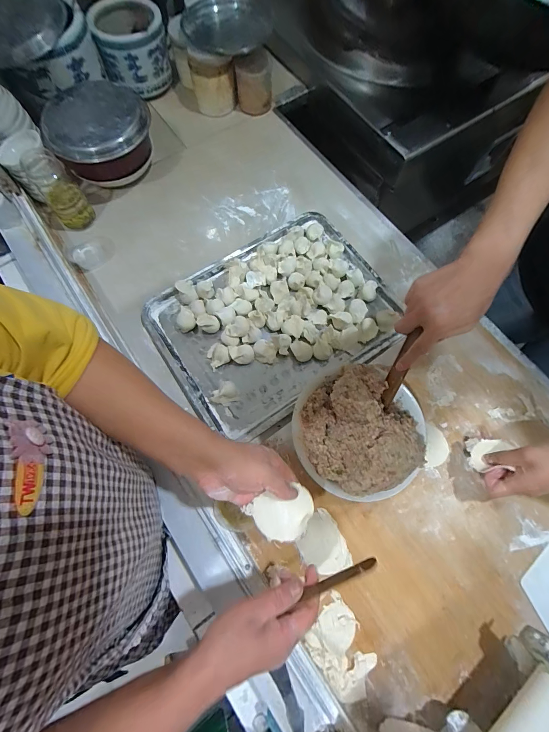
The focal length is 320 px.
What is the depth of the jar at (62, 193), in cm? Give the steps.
Opposite edges: (29, 151), (87, 227)
Real size ≈ 18.4 cm
Size in pixels = √((87 − 29)² + (227 − 151)²) = 96 px
Distance from the camera = focal length × real size ÷ size in pixels = 320 × 18.4 ÷ 96 = 61.3 cm
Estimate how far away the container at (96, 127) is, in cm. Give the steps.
Opposite edges: (40, 129), (150, 129)
Real size ≈ 22.5 cm
Size in pixels = 150 − 40 = 110 px
Distance from the camera = focal length × real size ÷ size in pixels = 320 × 22.5 ÷ 110 = 65.5 cm
